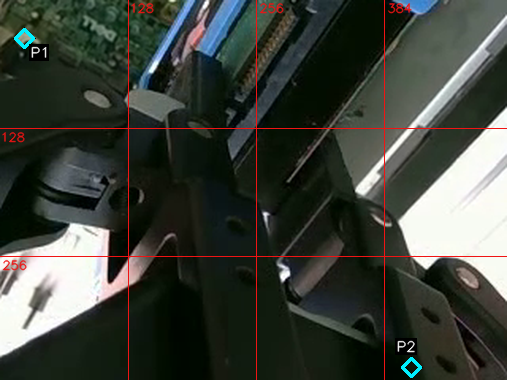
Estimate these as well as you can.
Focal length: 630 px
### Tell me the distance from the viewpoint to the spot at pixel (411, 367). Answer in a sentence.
In camera coordinates, the spot at pixel (411, 367) has a depth of 8.5 cm.

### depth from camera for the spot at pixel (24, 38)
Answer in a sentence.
The spot at pixel (24, 38) appears at a camera distance of 43.6 cm.

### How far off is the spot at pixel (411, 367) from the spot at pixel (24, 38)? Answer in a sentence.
The distance of the spot at pixel (24, 38) from the spot at pixel (411, 367) is about 41.8 cm.

